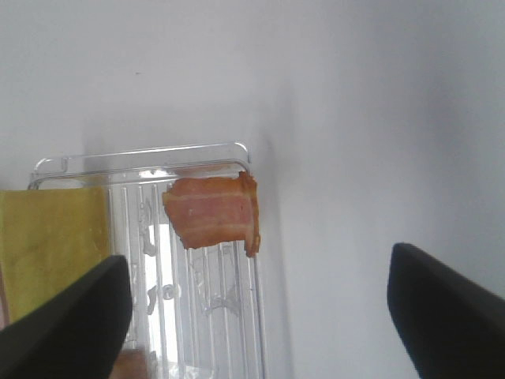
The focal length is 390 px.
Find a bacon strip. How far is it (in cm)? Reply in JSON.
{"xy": [211, 211], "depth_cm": 26.5}
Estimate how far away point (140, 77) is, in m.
0.28
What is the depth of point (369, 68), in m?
0.27
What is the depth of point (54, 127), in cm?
28.3
